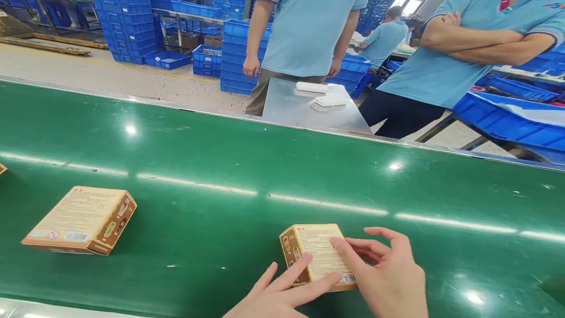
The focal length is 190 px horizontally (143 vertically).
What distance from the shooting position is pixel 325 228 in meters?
0.304

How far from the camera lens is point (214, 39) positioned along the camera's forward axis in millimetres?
2857

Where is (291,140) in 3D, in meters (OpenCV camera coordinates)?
(0.023, -0.072, 0.601)

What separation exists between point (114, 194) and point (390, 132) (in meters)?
1.466

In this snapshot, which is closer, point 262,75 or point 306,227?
point 306,227

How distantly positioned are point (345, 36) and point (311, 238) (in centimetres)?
134.3

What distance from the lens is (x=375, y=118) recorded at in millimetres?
1345

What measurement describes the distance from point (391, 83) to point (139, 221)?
134.5 centimetres

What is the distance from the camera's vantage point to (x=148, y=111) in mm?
518

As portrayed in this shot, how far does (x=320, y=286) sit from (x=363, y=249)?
0.326 feet

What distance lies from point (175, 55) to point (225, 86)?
1.323m

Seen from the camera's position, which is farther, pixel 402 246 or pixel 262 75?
pixel 262 75

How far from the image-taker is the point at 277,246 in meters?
0.319

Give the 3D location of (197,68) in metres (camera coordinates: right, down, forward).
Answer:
(-1.177, -1.657, 2.567)

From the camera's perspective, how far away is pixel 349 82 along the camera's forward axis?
2365mm

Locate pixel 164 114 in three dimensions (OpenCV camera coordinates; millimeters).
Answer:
(-346, -175, 520)

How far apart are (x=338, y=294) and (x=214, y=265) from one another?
187 mm

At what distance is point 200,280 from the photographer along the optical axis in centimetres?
23.9

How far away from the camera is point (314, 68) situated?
41.99 inches

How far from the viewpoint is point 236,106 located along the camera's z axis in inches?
83.55
